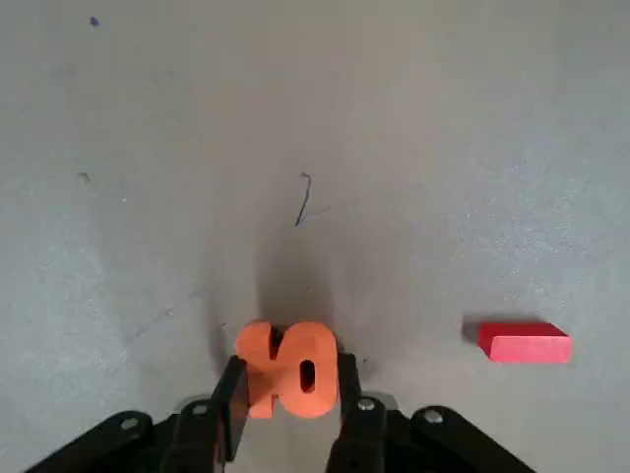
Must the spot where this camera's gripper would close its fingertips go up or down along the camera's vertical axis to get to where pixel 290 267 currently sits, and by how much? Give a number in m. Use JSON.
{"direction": "up", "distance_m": 0.043}

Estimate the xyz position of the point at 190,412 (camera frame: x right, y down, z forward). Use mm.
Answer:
(-35, 48, 105)

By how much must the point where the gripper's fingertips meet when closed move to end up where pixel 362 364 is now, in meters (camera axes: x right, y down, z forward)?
(0.028, -0.001, 0.006)

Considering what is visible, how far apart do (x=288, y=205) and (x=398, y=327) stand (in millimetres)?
68

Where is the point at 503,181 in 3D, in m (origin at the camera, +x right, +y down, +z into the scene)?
(0.072, -0.022, 0.147)

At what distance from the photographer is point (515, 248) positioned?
0.152 metres

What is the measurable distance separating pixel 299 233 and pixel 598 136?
0.119 m

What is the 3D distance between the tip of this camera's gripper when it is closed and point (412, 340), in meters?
0.051

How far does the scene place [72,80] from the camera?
140 millimetres

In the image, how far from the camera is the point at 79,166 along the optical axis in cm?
14.7

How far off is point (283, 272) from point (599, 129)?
0.435 ft

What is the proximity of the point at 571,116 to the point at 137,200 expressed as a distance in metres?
0.169

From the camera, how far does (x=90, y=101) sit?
142 mm

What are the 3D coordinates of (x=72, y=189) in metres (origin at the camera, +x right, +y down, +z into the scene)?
(-0.096, -0.019, 0.149)

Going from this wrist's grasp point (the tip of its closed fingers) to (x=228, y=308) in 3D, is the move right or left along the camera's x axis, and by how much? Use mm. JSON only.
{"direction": "left", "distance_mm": 28}

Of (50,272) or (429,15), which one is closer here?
(429,15)

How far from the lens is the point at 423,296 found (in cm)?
15.6

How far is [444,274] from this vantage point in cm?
15.4

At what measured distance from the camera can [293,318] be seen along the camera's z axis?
0.520 feet

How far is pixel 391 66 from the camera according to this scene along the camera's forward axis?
139mm

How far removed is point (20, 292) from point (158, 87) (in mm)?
103

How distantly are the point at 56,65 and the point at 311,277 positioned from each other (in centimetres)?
12.4

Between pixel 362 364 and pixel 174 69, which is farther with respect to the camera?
pixel 362 364

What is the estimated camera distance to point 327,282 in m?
0.155
